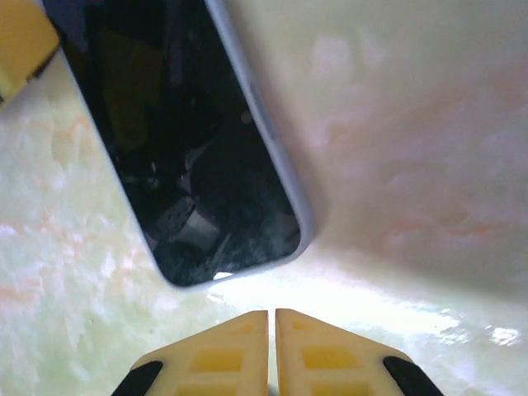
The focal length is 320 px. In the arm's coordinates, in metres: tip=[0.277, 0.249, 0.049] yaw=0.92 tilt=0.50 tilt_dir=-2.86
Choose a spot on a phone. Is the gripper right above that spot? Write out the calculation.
Phone: at (160, 66)
Spot straight below the gripper: (308, 279)
Gap right in the image ≈ -0.053 m
Gap up in the image ≈ 0.083 m
Image right, in the arm's axes = (cos(yaw), sin(yaw)) = (cos(0.92), sin(0.92)) = (0.606, 0.796)
Image up, in the arm's axes = (-sin(yaw), cos(yaw)) = (-0.796, 0.606)
Move = gap right × image right + gap up × image up = -0.053 × (0.606, 0.796) + 0.083 × (-0.796, 0.606) = (-0.098, 0.008) m
Target = tip + move = (0.277, 0.249) + (-0.098, 0.008) = (0.179, 0.257) m
Length of the move = √((-0.098)² + 0.008²) = 0.098 m
Lined up (within 0.02 m)? 0.098 ≥ 0.02, so no
